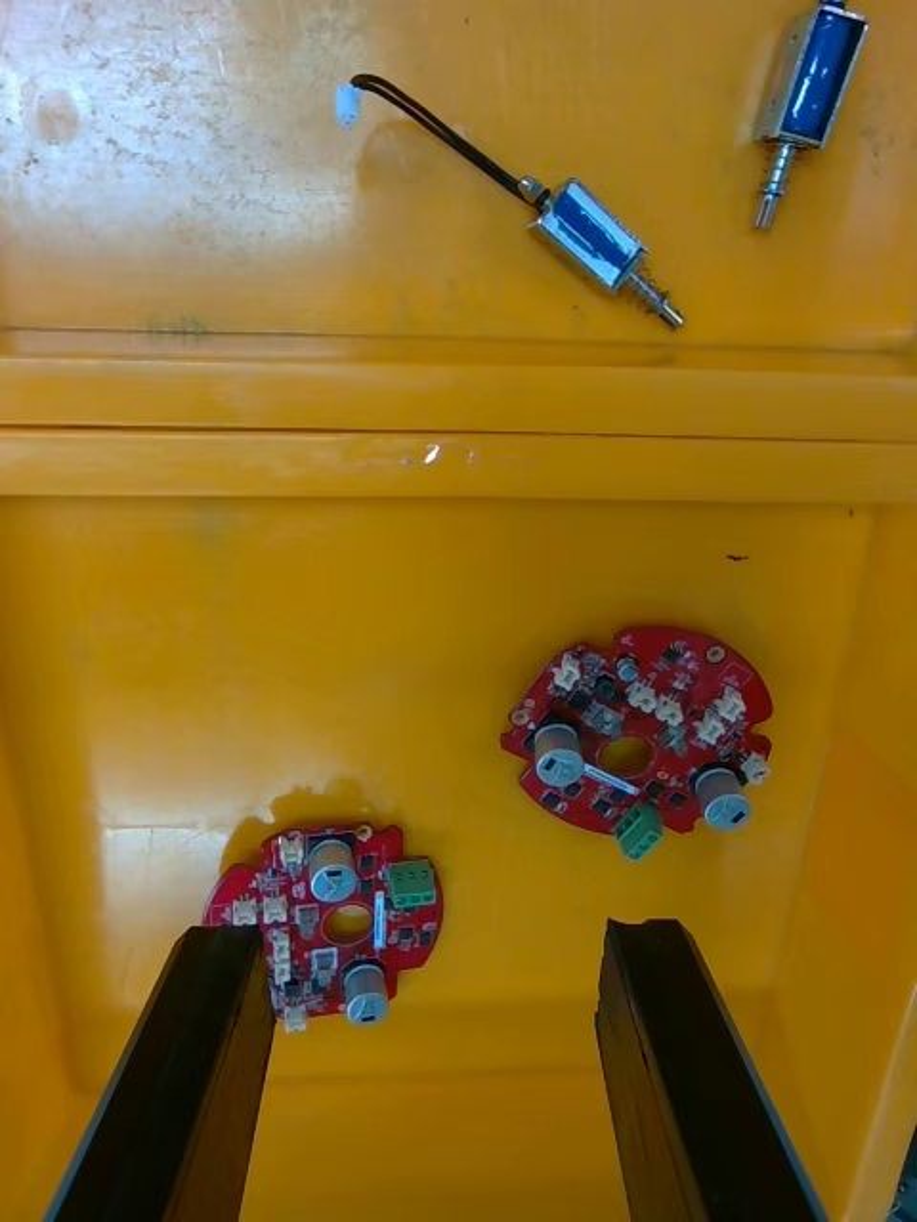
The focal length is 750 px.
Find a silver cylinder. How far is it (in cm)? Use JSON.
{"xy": [333, 871], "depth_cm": 26.1}
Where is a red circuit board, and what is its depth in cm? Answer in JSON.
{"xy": [600, 707], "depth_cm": 25.9}
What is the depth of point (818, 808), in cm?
28.9
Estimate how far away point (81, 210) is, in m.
0.209
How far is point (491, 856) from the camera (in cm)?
29.1
